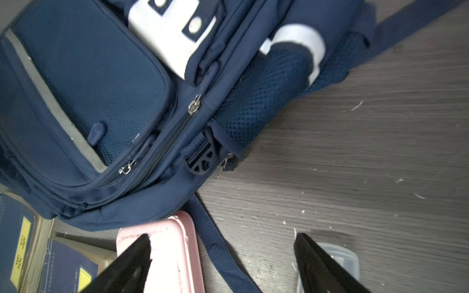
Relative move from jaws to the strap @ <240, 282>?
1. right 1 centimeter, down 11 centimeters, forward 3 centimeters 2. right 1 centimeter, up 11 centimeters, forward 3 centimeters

1

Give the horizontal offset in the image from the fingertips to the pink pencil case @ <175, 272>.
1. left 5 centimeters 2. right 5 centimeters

1

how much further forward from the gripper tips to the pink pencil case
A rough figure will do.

3 centimeters

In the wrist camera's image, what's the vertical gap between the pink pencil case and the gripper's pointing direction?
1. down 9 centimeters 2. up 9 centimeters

1

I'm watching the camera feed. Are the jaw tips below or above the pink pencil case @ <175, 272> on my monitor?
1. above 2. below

1

